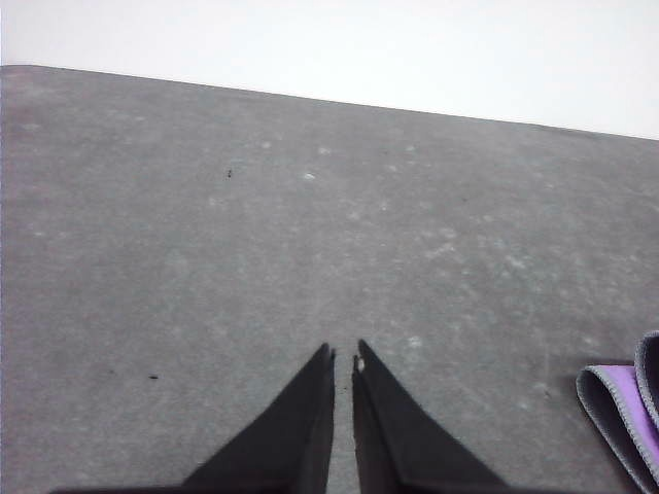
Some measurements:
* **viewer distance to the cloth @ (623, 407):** 10 in
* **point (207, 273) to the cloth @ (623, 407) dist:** 10 in
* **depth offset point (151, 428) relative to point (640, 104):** -20 in
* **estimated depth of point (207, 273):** 13 in
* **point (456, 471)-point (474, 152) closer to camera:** Point (456, 471)
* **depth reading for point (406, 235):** 16 in
